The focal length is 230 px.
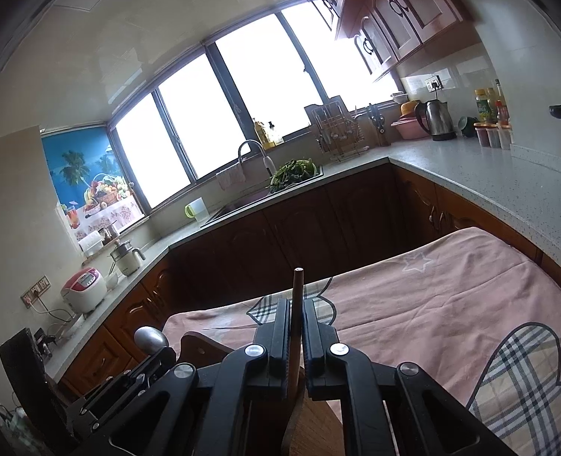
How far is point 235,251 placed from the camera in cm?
134.2

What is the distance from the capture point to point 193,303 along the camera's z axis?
1.431 m

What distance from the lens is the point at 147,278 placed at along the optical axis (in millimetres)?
1157

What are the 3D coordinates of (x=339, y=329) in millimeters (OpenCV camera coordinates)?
(87, 151, 314)

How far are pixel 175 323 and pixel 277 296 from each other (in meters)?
0.301

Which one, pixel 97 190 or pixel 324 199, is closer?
pixel 324 199

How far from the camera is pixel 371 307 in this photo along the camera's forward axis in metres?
0.322

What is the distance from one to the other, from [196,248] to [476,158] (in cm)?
148.7

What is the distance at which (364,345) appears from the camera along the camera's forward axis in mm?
266

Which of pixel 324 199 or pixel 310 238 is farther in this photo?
pixel 310 238

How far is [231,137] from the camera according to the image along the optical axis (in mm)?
1833

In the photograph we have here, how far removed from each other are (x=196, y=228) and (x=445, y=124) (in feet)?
5.311

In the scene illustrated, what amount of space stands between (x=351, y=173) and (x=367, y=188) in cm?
11.3

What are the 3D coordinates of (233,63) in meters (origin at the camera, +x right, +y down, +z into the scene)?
(-0.415, -1.422, 1.579)

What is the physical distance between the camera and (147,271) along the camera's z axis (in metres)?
1.173

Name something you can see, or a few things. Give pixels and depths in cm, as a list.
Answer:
- pink cloth [455, 300]: 24.4 cm
- holder [309, 430]: 10.4 cm

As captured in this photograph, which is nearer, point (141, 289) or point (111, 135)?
point (141, 289)

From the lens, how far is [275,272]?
137.0 centimetres
